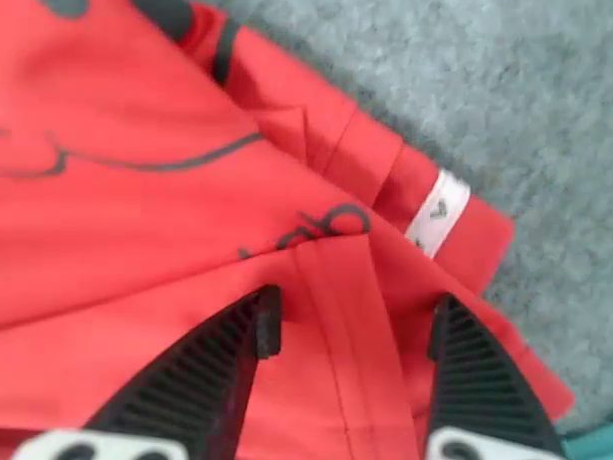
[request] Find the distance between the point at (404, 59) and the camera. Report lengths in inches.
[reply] 5.1 in
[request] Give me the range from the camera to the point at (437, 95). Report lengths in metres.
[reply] 0.132 m
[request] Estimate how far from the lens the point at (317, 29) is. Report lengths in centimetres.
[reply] 12.5 cm
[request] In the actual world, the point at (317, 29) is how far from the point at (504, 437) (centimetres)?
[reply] 10.7 cm
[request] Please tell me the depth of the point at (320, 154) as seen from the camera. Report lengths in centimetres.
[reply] 12.4 cm
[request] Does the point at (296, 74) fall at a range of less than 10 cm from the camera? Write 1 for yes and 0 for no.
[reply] 0
